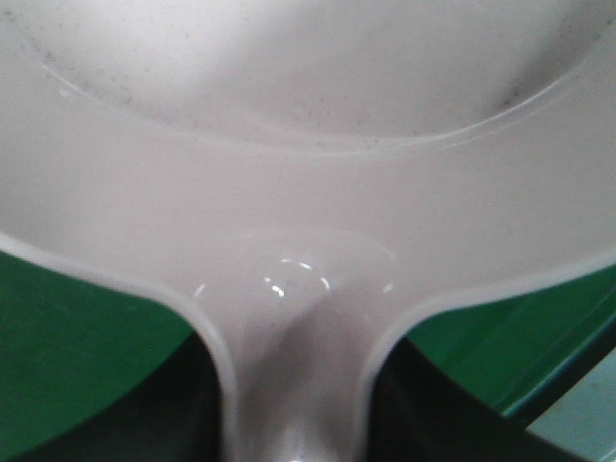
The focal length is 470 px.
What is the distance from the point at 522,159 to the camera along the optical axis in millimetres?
124

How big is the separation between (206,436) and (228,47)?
9.8 centimetres

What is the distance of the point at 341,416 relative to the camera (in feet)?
0.225

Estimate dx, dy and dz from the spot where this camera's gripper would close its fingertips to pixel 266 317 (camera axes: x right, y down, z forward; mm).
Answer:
(-6, -7, -17)

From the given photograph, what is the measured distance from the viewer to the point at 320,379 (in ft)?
0.261

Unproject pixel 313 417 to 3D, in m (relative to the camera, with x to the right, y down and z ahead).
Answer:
(0.004, 0.039, 0.090)

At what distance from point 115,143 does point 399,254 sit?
7.9 cm

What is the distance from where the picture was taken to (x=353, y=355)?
88 mm

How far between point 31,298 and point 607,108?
20.1cm

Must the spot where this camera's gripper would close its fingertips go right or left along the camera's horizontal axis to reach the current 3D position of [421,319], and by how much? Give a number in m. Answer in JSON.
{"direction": "right", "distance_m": 0.031}

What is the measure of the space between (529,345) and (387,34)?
14.1cm

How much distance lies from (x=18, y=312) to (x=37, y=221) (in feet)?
0.335

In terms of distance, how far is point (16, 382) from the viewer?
8.25 inches

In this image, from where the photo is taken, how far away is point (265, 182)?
0.428 ft

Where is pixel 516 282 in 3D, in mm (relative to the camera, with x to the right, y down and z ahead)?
(69, 23, 147)

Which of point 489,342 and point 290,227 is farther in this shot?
point 489,342

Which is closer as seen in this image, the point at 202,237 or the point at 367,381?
the point at 367,381

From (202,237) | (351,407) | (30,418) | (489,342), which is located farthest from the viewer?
(30,418)

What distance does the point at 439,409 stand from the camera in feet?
0.228

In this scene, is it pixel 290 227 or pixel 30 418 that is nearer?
pixel 290 227

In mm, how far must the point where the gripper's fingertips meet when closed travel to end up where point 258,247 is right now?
22

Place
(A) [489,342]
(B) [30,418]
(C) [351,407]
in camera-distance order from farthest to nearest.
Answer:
(B) [30,418], (A) [489,342], (C) [351,407]

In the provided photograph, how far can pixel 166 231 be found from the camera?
0.386ft

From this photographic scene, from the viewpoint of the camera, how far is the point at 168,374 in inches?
3.14

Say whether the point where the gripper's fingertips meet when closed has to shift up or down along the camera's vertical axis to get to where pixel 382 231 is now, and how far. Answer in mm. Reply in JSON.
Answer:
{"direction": "up", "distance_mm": 24}

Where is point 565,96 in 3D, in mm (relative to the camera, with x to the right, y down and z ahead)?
(71, -30, 125)
